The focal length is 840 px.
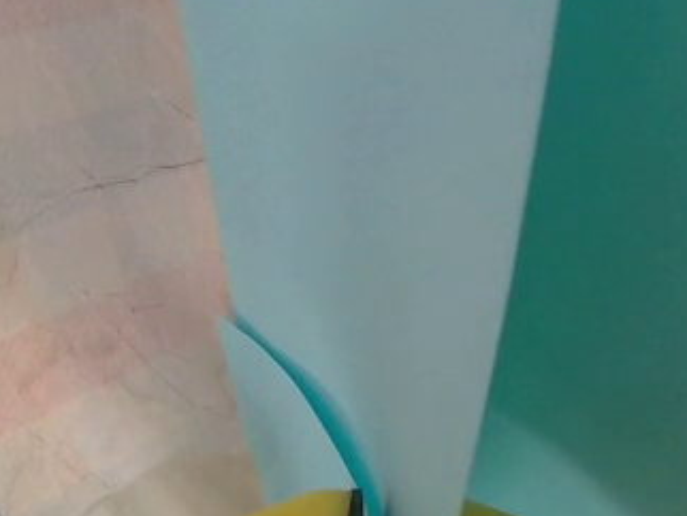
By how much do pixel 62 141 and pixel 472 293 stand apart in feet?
0.38

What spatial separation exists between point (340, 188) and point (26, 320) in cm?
16.9

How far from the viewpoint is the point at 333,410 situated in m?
0.14

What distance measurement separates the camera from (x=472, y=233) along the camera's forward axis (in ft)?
0.33

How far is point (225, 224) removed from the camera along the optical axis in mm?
144

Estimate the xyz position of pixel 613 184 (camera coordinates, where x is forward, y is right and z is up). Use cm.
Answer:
(8.3, 2.7, 0.7)

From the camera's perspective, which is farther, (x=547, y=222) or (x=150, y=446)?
(x=150, y=446)

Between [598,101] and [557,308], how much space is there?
25 mm

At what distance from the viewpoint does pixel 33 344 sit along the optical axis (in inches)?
10.15

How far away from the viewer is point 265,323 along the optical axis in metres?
0.15

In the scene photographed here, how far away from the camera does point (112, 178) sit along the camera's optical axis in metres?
0.17

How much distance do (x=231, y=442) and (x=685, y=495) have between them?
0.10 meters

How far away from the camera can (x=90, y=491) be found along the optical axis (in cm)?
26.9

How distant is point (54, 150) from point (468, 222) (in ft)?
0.40

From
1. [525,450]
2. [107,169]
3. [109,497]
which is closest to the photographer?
[525,450]

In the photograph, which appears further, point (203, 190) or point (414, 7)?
point (203, 190)

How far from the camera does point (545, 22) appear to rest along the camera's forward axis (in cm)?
8.1

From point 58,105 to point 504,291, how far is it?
0.12 metres

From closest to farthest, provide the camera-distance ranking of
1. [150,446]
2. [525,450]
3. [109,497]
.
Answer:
[525,450]
[150,446]
[109,497]

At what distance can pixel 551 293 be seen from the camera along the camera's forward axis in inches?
3.72

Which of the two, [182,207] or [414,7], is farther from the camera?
[182,207]

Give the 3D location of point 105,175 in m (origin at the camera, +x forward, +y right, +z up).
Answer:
(0.173, -0.049, 0.017)

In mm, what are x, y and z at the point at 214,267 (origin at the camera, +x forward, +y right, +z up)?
(153, -23, -2)
